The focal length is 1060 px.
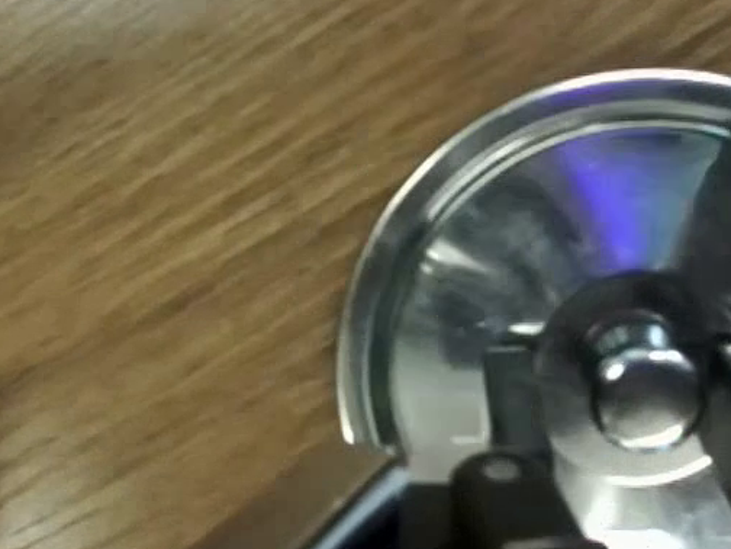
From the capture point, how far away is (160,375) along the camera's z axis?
178 mm

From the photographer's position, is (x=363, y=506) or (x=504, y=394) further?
(x=504, y=394)

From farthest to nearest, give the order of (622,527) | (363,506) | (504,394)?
(622,527)
(504,394)
(363,506)

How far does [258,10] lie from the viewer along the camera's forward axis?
0.520 feet

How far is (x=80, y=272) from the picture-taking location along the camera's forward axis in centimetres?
17.7

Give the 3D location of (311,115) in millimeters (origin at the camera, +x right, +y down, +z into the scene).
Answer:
(-8, -24, 161)

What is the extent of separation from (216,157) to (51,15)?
0.03 metres

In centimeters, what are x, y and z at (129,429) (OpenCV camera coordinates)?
(-3.9, 2.6, 18.1)

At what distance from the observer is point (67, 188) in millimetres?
173

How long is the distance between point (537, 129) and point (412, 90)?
0.76 inches

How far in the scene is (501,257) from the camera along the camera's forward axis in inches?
6.40

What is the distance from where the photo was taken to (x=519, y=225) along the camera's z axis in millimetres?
160

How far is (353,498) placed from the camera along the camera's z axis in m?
0.12

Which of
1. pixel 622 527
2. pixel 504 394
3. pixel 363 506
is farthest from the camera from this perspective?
pixel 622 527

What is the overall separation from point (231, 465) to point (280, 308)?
0.03 m

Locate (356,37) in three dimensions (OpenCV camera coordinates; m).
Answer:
(-0.001, -0.035, 0.157)

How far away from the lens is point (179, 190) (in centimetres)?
16.8

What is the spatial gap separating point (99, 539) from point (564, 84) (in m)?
0.11

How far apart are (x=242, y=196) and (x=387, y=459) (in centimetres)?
5.8

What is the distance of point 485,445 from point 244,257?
49 millimetres

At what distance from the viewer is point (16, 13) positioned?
0.17 meters

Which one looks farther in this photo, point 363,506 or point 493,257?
point 493,257

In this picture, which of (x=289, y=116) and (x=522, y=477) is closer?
(x=522, y=477)
